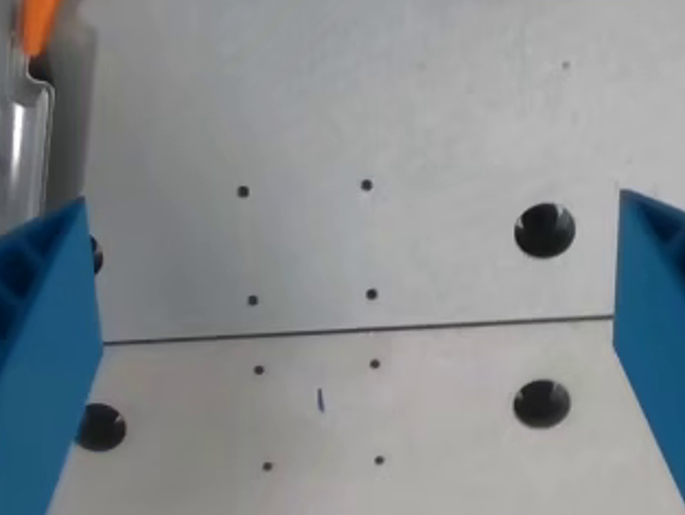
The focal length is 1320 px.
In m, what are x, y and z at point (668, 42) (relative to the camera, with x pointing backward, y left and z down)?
(-0.365, -0.091, -0.060)

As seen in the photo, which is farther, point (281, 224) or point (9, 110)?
point (281, 224)

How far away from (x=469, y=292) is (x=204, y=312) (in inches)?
3.18

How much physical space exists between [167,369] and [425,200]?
3.84 inches

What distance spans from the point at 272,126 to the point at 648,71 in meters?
0.107

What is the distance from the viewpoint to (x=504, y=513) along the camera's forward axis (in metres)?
0.436

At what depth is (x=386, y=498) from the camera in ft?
1.423

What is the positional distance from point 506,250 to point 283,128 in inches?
3.02

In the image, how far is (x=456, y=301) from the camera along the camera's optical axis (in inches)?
15.83

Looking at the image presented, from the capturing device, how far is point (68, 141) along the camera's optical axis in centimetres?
37.9

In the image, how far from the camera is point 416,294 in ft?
1.316

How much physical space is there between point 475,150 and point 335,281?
59mm

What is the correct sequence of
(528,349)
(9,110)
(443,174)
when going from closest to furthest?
(9,110) → (443,174) → (528,349)

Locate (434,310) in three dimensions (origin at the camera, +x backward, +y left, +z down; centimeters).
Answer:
(-40.3, -2.8, 1.6)

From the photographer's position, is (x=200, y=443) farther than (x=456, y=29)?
Yes

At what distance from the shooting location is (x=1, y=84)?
352mm

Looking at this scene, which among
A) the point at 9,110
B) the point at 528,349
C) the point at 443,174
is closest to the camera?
the point at 9,110

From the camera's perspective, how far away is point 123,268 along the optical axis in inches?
15.64

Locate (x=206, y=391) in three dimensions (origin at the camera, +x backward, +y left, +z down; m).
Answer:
(-0.416, 0.042, 0.042)

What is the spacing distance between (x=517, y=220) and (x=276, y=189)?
0.072m

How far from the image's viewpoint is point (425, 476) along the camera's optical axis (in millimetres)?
430

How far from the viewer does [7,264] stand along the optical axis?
0.143 m

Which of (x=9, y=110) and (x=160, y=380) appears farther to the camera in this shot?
(x=160, y=380)
